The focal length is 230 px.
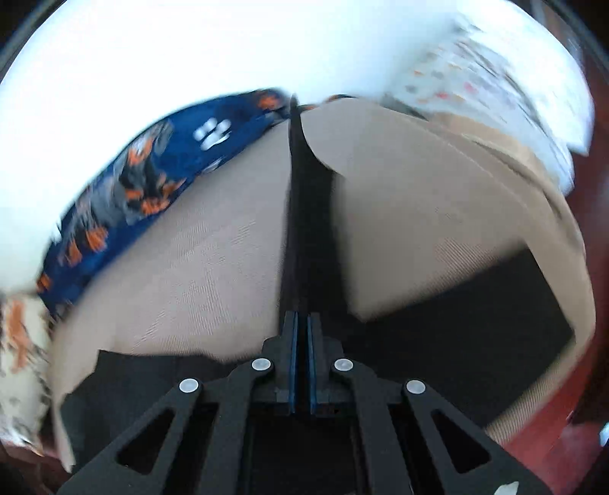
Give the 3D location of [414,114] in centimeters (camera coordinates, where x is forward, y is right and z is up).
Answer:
(50.3, 30.8, 39.6)

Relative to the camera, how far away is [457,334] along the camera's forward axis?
0.168 meters

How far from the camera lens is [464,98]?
384 millimetres

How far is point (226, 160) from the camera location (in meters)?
0.437

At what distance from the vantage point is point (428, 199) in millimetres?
248

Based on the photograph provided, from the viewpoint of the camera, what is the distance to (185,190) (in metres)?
0.444

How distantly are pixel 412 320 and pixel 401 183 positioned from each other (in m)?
0.175

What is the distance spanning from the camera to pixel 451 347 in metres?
0.165

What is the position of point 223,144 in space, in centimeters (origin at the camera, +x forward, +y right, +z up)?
(41.0, -15.9, 22.9)

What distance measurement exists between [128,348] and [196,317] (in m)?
0.164

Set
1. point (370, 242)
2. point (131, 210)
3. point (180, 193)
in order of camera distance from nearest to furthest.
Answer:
point (370, 242), point (131, 210), point (180, 193)

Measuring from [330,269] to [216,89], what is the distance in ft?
1.622

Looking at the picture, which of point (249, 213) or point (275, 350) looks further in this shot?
point (249, 213)

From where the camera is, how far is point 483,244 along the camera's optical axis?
7.79 inches

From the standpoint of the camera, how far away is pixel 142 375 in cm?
23.5

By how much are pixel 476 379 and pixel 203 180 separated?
0.532 metres

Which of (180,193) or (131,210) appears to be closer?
(131,210)

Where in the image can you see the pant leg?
(308, 229)
